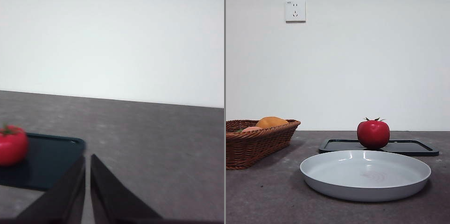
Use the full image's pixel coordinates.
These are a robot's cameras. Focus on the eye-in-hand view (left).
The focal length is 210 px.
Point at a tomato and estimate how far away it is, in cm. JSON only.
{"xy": [6, 145], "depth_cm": 37.8}
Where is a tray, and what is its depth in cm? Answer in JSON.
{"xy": [45, 160], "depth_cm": 43.0}
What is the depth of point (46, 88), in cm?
77.6
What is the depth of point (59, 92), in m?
0.774
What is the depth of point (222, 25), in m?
0.596
